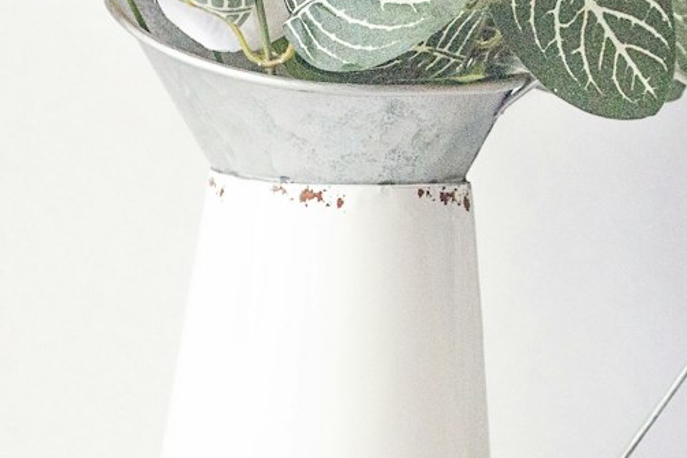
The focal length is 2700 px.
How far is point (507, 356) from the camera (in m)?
1.147
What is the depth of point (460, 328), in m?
0.891
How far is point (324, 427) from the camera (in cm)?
87.0
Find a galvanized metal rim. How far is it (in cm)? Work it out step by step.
Location: (312, 85)
Edges: (115, 18), (526, 85)
Size in pixels = √((526 − 115)² + (85 − 18)²) = 416 px
Physical size ≈ 13.1 cm
Distance from the camera = focal length × physical size / size in pixels = 2700 × 13.1 / 416 = 85.0 cm
